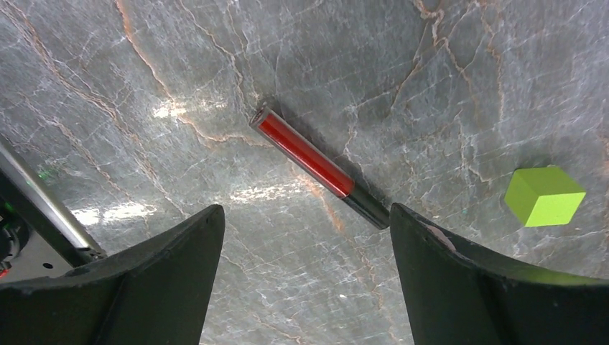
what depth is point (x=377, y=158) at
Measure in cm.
17.5

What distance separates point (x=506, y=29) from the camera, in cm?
13.5

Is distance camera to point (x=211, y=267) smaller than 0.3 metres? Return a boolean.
True

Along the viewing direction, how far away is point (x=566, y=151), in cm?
17.6

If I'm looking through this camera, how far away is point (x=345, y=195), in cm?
17.5

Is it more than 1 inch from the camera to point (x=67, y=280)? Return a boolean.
True

